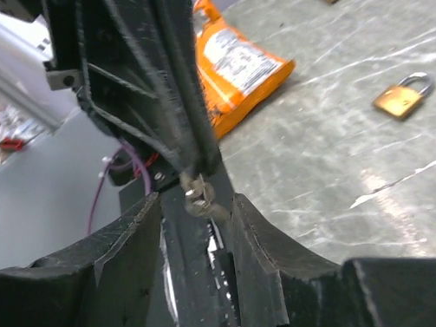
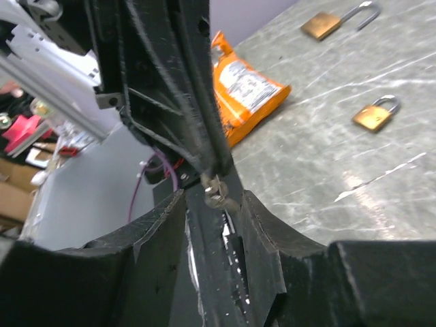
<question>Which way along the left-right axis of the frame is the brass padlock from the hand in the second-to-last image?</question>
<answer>right</answer>
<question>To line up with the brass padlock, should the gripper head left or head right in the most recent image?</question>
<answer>right</answer>
